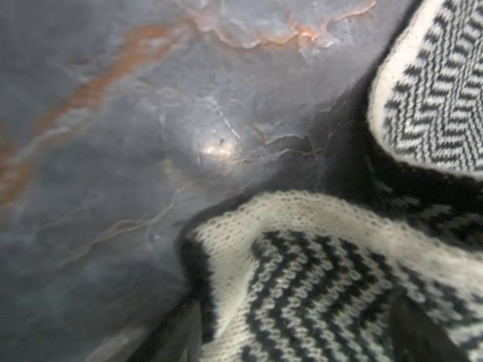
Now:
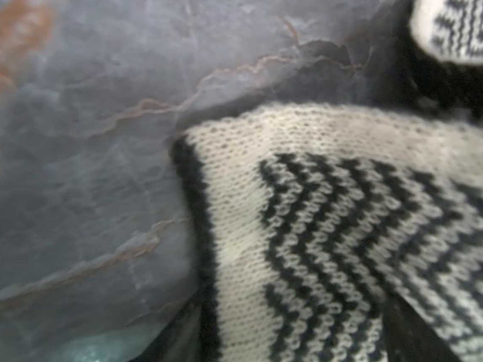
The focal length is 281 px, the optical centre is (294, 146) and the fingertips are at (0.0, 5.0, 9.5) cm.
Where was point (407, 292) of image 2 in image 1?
[366, 359]
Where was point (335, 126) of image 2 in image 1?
[311, 209]
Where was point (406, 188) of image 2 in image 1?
[365, 264]
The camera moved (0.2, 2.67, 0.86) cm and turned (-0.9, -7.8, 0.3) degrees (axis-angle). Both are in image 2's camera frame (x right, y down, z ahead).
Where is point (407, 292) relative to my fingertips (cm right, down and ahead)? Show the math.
Match in image 1: (366, 359)
Lens distortion: small, but non-square pixels can throw off triangulation
Depth by eye: about 9.4 cm
Right of the camera: about 3.8 cm
Down from the camera: about 4.6 cm
Offset = (right, down, depth) - fingertips = (3.8, 4.6, 9.4) - (0.0, 5.0, 9.5) = (3.8, -0.4, -0.1) cm
Between the fingers? maybe
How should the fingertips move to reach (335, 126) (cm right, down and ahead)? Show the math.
Match in image 1: (311, 209)
Lens distortion: small
Corrected for the turn = (311, 209) rotated by (0.9, 7.8, -0.3) degrees = (350, 205)
Parallax in y = 205 - 126 = 79 px
Pixels from centre = 205 - 146 = 59 px
Depth = (focal length * move down - pixels from centre * move ahead) / parallax = (281 * 2.67 - 59 * 0.86) / 79 = (750.27 - 50.74) / 79 = 699.53 / 79 = 8.9 cm
Right of the camera = (x - centre x) * depth / focal length = (335 - 294) * 8.9 / 281 = 1.3 cm
Down from the camera = (y - centre y) * depth / focal length = (126 - 146) * 8.9 / 281 = -0.6 cm
Offset = (right, down, depth) - fingertips = (1.3, -0.6, 8.9) - (0.0, 5.0, 9.5) = (1.3, -5.6, -0.6) cm
Between the fingers? no
